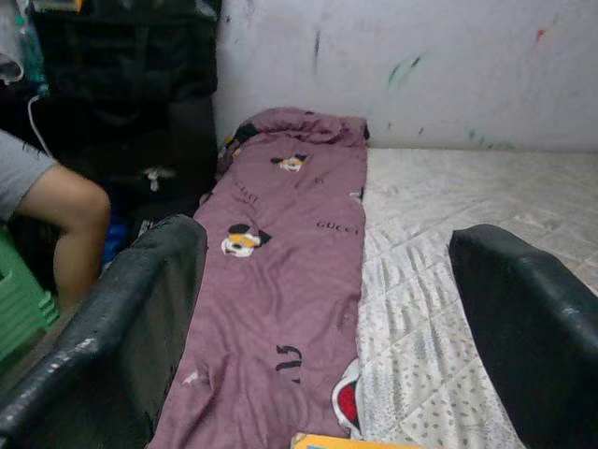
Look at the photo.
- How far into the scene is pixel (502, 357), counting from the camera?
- 79 mm
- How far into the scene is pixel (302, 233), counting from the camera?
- 853 mm
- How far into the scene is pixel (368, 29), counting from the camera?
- 1279 mm
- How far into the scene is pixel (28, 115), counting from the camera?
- 1030 mm
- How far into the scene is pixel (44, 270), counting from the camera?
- 1046 mm
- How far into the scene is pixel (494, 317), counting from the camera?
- 82 mm
